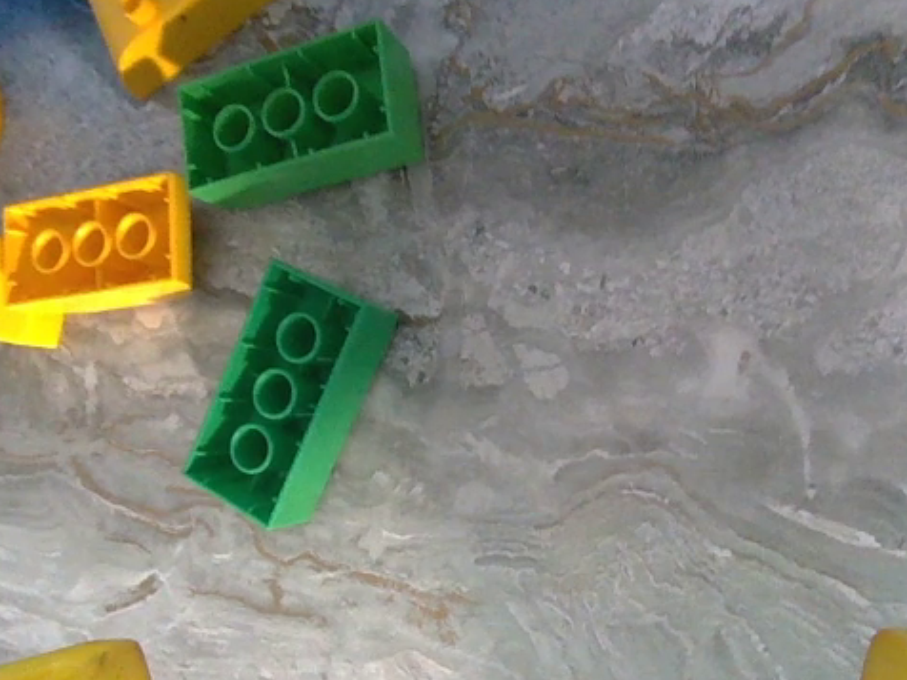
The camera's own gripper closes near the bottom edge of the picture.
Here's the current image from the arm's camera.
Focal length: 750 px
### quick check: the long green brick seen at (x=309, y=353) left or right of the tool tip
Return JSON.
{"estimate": "left"}

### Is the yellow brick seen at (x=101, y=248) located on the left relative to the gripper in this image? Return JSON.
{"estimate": true}

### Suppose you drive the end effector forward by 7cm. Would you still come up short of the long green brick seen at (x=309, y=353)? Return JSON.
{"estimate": true}

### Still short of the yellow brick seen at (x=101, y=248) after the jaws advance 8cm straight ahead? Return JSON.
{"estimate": true}

